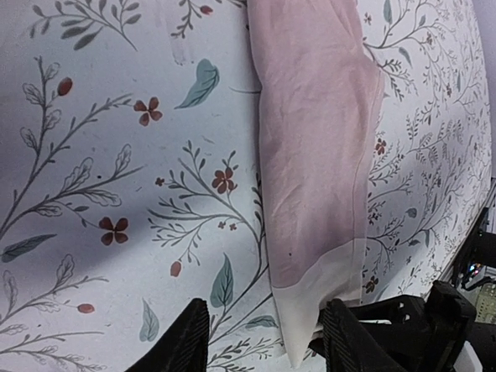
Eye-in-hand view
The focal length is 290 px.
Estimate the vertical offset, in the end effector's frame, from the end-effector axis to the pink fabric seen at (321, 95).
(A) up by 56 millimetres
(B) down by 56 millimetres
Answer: (A) up by 56 millimetres
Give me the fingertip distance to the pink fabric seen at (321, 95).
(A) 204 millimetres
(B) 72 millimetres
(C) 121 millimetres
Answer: (C) 121 millimetres
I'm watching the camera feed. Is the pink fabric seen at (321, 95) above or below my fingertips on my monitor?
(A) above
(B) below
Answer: (A) above
